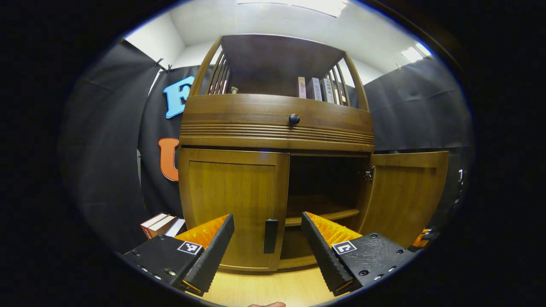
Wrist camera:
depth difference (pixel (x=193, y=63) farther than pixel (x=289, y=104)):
0.396 metres.
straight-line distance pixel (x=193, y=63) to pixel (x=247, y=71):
0.593 metres.
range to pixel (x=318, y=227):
0.108 metres.
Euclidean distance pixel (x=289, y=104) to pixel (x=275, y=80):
0.522 metres.
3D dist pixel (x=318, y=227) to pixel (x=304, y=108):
0.292 metres.
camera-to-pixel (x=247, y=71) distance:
0.599 metres.
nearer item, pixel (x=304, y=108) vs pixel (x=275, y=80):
Pixel (x=304, y=108).
